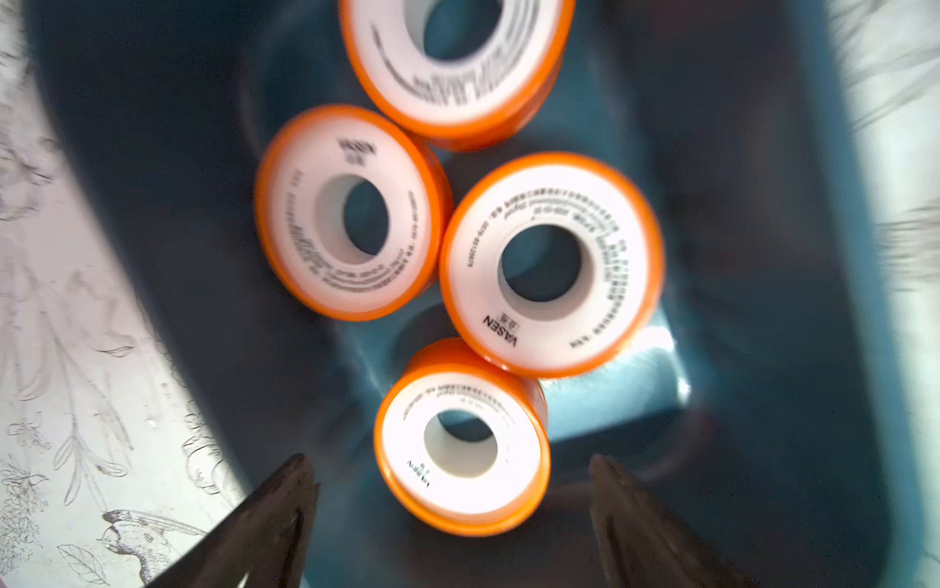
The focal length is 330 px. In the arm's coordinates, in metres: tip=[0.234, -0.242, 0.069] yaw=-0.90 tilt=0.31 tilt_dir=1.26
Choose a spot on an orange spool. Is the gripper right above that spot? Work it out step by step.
Orange spool: pixel (559, 337)
Spot straight below the gripper: (470, 407)
Error right in the picture ~ 0.032 m
Error up in the picture ~ 0.029 m
Picture right, in the arm's axes = (cos(yaw), sin(yaw)) = (cos(-0.90), sin(-0.90)) = (0.622, -0.783)
Picture up, in the arm's axes = (-sin(yaw), cos(yaw)) = (0.783, 0.622)
Move = error right * picture right + error up * picture up = 0.032 * (0.622, -0.783) + 0.029 * (0.783, 0.622) = (0.043, -0.007) m
New position = tip + move = (0.234, -0.242) + (0.043, -0.007) = (0.277, -0.249) m
Length of the move = sqrt(0.043**2 + (-0.007)**2) = 0.044 m
Lined up (within 0.02 m)? 0.044 >= 0.02, so no
